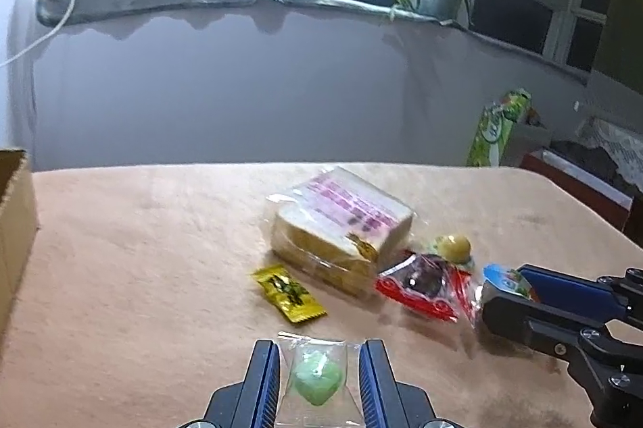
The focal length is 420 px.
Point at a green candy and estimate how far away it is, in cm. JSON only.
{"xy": [318, 377], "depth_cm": 11.4}
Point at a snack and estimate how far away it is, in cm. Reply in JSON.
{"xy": [284, 291], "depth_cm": 26.4}
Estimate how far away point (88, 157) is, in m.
0.74
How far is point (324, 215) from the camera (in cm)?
29.1
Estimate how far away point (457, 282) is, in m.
0.27
